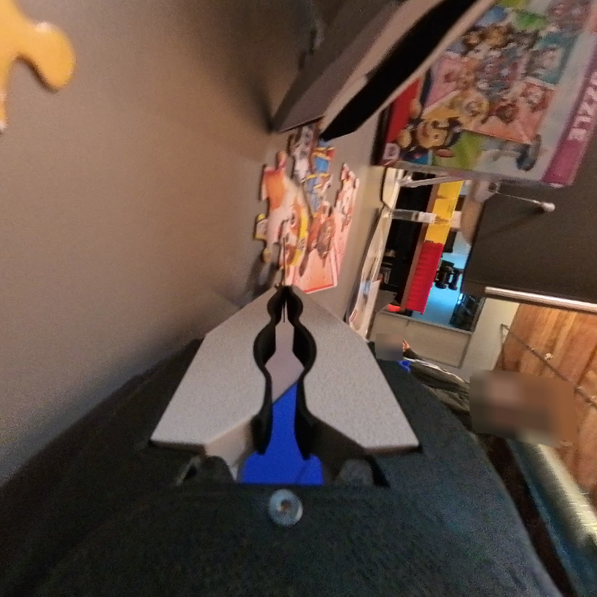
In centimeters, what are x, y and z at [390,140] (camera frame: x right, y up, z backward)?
(10.4, 17.8, -33.6)

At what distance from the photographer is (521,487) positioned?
4.418 m

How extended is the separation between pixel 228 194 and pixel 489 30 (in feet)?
1.200

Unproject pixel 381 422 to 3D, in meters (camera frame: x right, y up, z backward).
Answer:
(0.020, -0.030, -0.068)

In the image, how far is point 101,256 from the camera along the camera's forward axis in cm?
8.0

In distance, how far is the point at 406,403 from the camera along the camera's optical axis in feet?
0.242

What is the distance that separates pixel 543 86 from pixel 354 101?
0.282m

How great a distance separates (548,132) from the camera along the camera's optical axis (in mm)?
327

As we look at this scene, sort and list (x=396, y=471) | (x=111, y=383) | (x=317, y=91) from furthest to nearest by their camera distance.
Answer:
(x=317, y=91) → (x=111, y=383) → (x=396, y=471)

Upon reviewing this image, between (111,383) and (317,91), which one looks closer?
(111,383)

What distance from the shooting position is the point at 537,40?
1.017 ft

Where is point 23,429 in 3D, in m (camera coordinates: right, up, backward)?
(-0.073, -0.034, -0.070)

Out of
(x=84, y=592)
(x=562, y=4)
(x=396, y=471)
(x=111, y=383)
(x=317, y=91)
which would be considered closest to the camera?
(x=84, y=592)

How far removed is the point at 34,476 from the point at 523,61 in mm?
486

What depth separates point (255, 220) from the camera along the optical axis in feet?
0.493

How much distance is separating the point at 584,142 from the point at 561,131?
28 millimetres

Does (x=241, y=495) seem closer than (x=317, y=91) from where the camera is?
Yes

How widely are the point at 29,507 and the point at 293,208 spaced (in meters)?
0.178

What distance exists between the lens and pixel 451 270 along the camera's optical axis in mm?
2016

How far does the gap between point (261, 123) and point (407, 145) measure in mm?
260

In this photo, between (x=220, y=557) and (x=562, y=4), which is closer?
(x=220, y=557)

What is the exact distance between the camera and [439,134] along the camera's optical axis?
0.332 meters

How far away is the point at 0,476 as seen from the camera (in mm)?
67
